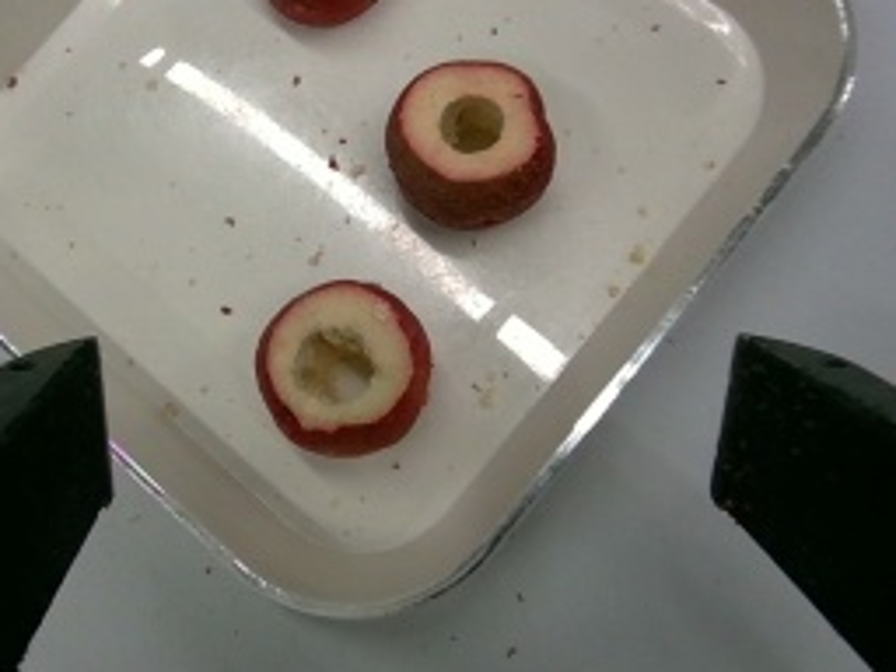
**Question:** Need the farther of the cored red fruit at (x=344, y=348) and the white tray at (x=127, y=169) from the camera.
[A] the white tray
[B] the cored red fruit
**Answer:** A

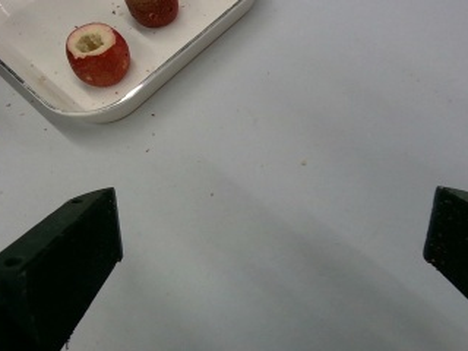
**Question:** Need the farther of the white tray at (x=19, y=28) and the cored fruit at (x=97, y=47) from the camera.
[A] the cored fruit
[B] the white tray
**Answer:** B

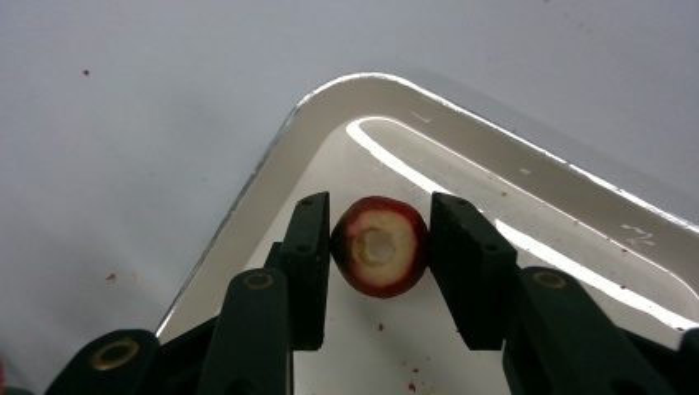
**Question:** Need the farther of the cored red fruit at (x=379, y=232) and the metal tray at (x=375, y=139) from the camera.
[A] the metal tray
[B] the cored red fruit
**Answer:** A

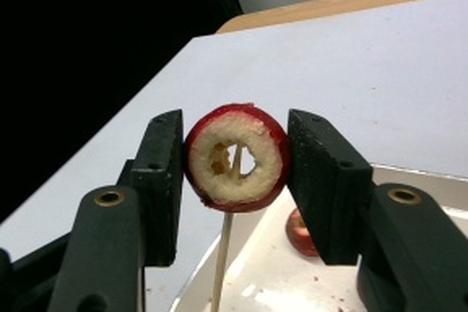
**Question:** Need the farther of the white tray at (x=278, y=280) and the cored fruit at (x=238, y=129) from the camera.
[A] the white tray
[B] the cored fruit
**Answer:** A

